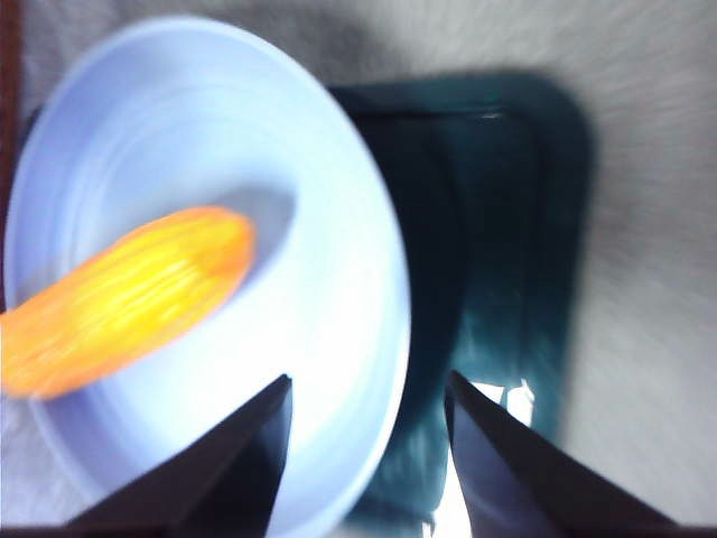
### I want to add a text label beside the yellow-orange corn on its side facing the gripper. Should it go to the left or right of the yellow-orange corn?
[1] right
[2] left
[1] right

### If the gripper slid straight sideways into the yellow-orange corn, which side of the yellow-orange corn, as the camera sees it, would not take the hit, right or left?
[1] left
[2] right
[1] left

